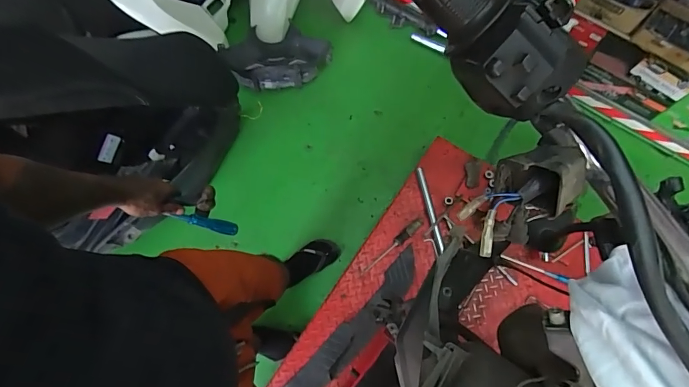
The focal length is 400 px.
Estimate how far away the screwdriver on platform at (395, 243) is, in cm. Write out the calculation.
Edges: (364, 274), (420, 218)
Real size ≈ 24.8 cm
Apparent size = sqrt((420 - 364)^2 + (274 - 218)^2) = 79 px
Distance from the camera = focal length * real size / apparent size = 400 * 24.8 / 79 = 125.6 cm
